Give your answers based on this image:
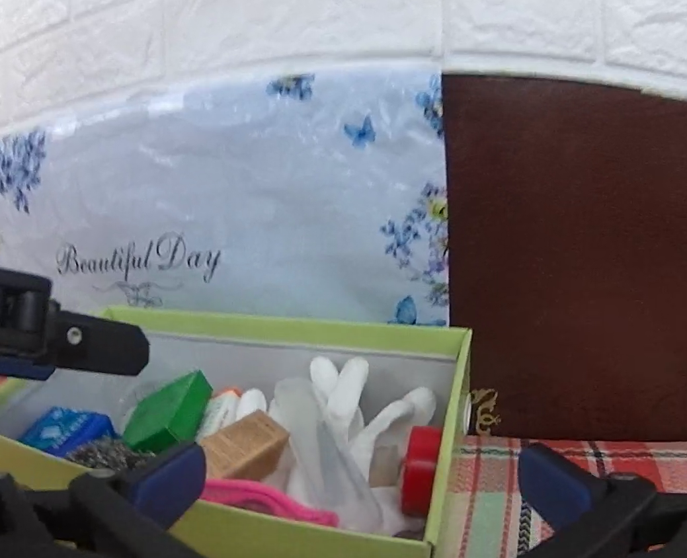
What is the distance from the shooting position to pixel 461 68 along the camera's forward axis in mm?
281

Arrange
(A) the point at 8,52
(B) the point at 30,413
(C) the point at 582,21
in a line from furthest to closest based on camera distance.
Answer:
(A) the point at 8,52 > (B) the point at 30,413 > (C) the point at 582,21

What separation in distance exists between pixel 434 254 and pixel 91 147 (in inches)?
10.56

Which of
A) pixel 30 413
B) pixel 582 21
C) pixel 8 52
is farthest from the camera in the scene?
pixel 8 52

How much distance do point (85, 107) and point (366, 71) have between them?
0.776 ft

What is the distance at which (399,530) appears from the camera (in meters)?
0.211

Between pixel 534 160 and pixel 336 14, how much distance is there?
156 millimetres

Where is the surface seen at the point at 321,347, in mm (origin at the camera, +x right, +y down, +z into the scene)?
(-14, 43, 309)

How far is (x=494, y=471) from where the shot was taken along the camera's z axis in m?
0.283

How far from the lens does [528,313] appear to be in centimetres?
29.6

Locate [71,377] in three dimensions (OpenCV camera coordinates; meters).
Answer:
(-0.200, 0.067, 0.315)

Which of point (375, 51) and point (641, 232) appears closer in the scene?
point (641, 232)

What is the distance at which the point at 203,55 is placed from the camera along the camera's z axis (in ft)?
1.044

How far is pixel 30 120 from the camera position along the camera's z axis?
37.1cm

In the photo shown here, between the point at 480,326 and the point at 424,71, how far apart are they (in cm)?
16.4

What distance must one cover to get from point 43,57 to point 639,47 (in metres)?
0.465

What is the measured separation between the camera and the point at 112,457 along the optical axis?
8.69 inches

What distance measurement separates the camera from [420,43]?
0.283m

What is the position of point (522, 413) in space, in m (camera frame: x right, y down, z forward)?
(0.125, 0.092, 0.318)

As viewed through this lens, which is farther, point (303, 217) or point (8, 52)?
point (8, 52)

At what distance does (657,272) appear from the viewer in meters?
0.264

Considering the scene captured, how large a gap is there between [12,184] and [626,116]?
0.478 meters

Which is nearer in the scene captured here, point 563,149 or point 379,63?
point 563,149
